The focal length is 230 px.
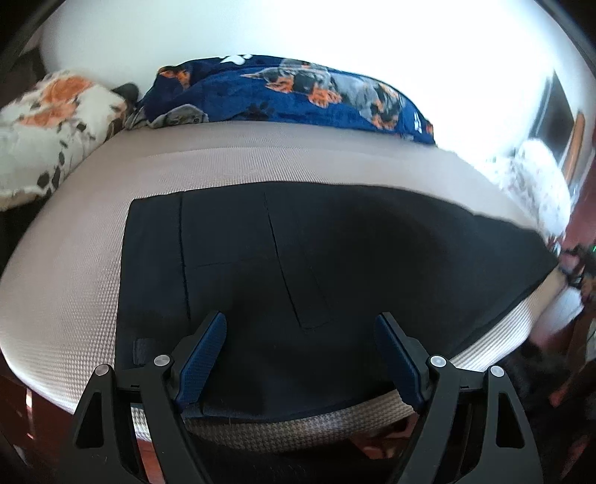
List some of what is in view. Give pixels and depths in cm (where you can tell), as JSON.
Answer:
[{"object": "floral pillow", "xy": [48, 123]}, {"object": "blue dog-print blanket", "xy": [291, 97], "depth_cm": 42.2}, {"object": "beige woven mattress", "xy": [75, 268]}]

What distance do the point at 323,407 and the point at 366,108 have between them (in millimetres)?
591

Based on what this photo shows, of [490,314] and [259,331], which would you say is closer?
[259,331]

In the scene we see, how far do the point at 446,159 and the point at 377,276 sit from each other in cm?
65.4

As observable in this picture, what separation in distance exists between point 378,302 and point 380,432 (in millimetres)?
89

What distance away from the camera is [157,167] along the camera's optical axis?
257 mm

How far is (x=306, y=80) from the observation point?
41.6cm

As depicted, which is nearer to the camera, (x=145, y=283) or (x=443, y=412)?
(x=443, y=412)

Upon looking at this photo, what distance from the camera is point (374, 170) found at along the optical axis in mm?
347

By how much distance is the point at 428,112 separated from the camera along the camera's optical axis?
63.3cm

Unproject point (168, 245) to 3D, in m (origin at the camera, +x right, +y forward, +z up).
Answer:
(-0.085, 0.134, 0.004)

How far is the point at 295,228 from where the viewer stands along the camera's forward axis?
16.3cm

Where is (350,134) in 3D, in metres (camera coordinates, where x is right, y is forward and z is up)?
(0.121, 0.473, 0.274)

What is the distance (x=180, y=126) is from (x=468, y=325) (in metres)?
0.56

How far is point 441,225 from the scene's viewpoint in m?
0.21

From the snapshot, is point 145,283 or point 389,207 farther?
point 389,207

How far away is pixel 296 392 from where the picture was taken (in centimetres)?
10.5

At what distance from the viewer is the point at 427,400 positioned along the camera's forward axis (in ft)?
0.18
